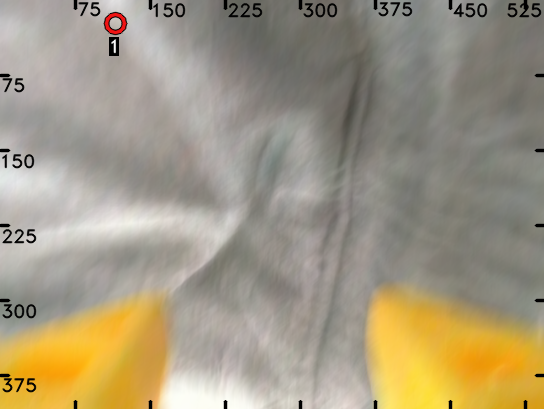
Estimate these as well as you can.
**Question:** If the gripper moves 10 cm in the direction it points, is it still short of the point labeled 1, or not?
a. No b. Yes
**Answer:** a

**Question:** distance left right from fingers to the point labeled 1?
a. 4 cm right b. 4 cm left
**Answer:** b

